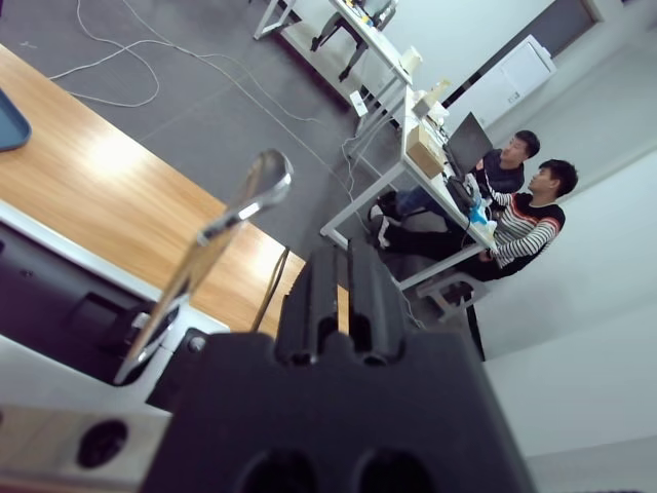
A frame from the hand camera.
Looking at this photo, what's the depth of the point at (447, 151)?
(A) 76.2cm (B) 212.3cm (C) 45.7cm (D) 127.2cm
(B)
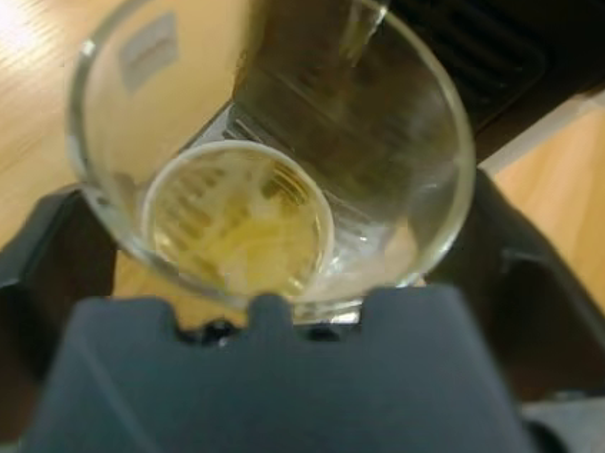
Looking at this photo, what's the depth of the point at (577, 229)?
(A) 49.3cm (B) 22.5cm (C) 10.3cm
(B)
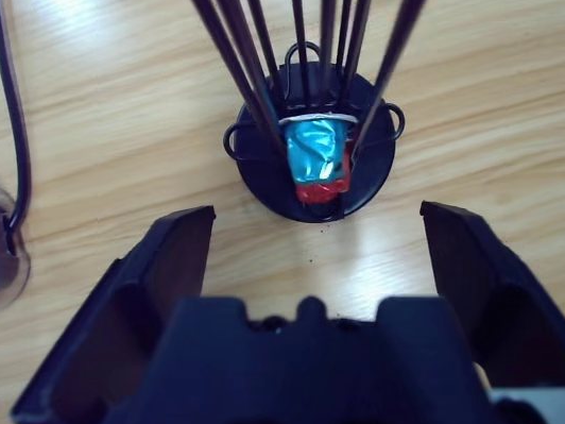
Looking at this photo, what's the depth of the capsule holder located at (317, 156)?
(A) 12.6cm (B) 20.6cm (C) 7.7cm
(A)
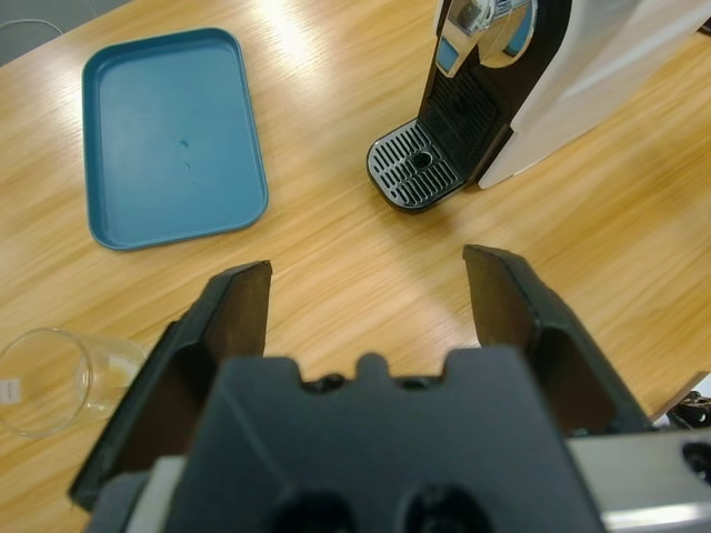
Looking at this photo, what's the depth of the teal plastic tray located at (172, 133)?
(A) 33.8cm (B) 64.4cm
(A)
